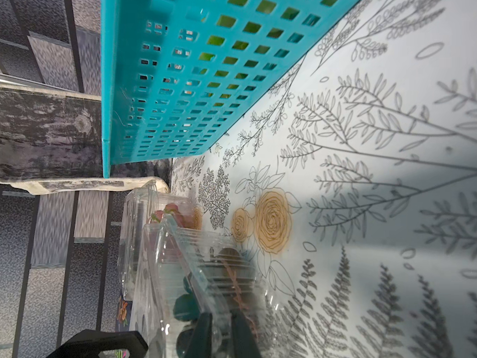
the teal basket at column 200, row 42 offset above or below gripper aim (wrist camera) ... 0.097 meters up
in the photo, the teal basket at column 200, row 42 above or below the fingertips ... above
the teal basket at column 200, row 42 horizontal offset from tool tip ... 0.010 meters to the left
